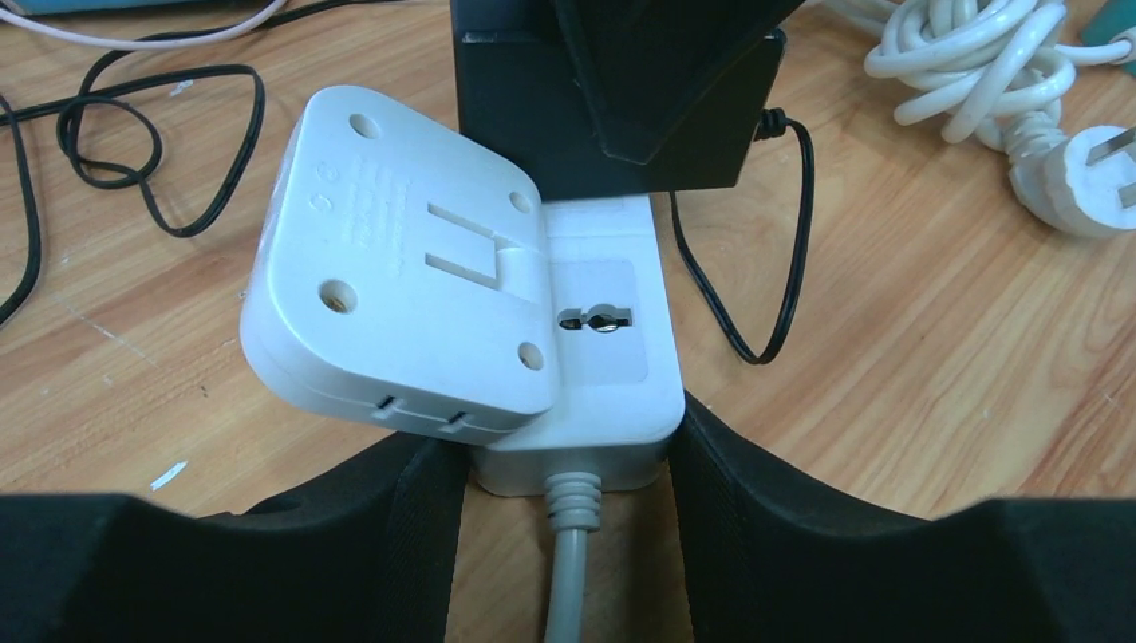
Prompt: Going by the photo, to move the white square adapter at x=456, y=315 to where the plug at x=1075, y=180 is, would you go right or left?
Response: Right.

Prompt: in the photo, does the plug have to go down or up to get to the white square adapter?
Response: Down.

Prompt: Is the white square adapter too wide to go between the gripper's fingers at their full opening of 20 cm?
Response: No.

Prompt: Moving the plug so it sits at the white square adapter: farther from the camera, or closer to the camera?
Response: Closer.

